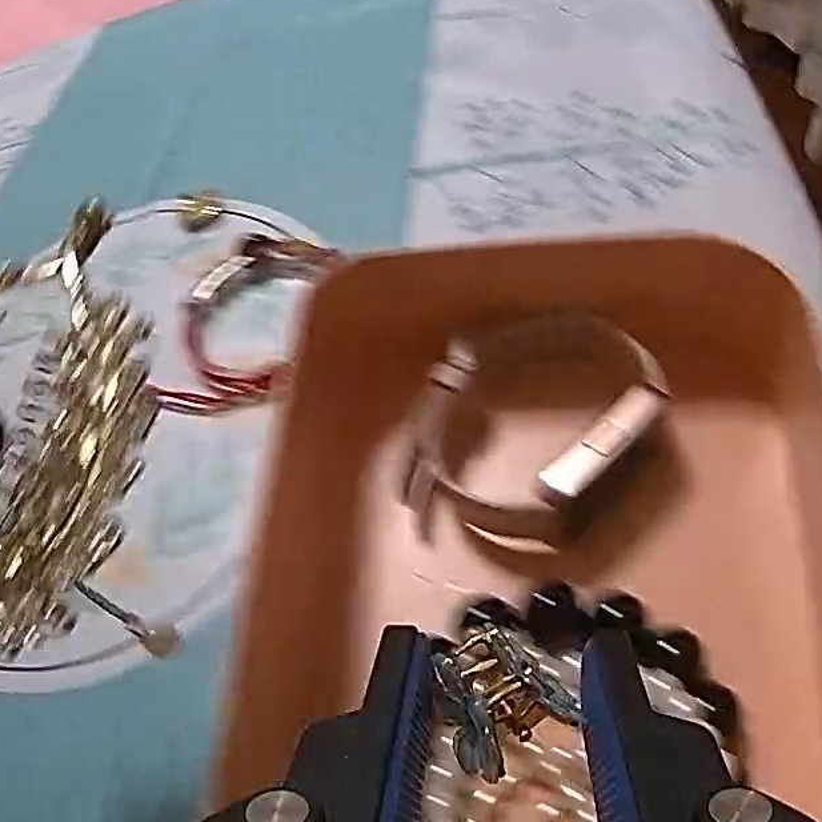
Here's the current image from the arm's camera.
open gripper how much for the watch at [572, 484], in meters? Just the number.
0.061
